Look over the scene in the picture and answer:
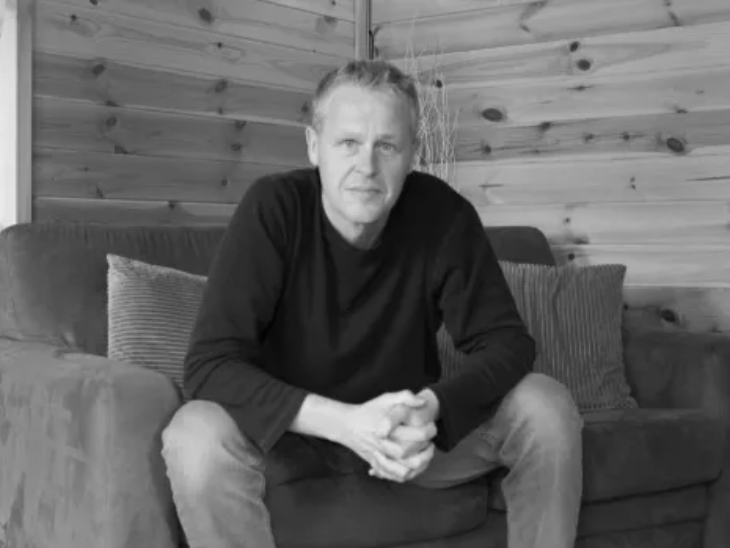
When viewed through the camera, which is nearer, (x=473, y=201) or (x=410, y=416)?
(x=410, y=416)

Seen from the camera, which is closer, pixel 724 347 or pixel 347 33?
pixel 724 347

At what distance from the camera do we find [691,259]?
3517 millimetres

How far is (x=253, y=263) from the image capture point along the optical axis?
2220 mm

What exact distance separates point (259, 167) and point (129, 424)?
66.8 inches

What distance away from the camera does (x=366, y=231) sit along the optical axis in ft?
7.65

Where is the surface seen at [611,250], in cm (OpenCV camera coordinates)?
(73, -7, 367)

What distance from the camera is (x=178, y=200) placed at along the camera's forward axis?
346 cm

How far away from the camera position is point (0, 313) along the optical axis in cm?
275

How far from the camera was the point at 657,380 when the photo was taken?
10.0 ft

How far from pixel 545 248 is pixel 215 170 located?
96cm

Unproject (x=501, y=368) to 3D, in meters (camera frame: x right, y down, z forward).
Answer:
(0.25, 0.17, 2.26)

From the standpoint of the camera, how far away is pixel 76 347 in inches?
104

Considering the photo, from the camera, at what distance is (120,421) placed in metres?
2.11

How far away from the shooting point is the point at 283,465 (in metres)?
2.20

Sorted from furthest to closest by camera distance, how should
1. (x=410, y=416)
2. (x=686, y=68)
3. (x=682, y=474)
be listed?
(x=686, y=68), (x=682, y=474), (x=410, y=416)

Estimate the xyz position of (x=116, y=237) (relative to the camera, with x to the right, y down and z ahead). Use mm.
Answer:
(-563, -82, 2818)

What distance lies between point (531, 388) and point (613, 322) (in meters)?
0.91

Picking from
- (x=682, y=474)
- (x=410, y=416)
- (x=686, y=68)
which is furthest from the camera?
(x=686, y=68)

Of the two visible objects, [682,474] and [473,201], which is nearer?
[682,474]

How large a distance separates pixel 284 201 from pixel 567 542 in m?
0.81

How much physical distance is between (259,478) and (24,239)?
3.10ft

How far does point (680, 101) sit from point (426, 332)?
1.49 m
